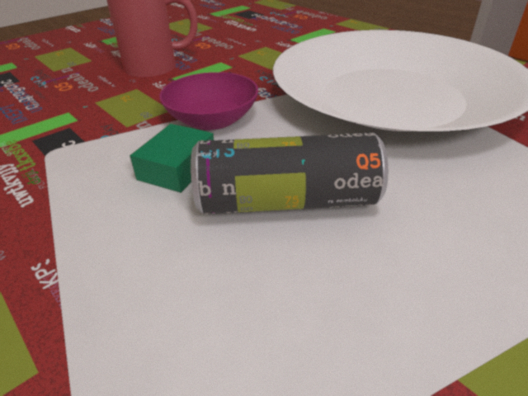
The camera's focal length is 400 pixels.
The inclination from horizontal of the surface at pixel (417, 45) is 30 deg.
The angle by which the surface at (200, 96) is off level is 45 deg.
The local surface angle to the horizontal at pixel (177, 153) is 0 deg.
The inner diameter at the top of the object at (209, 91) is 3.7 inches.
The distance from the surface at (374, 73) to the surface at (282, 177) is 11.5 inches.
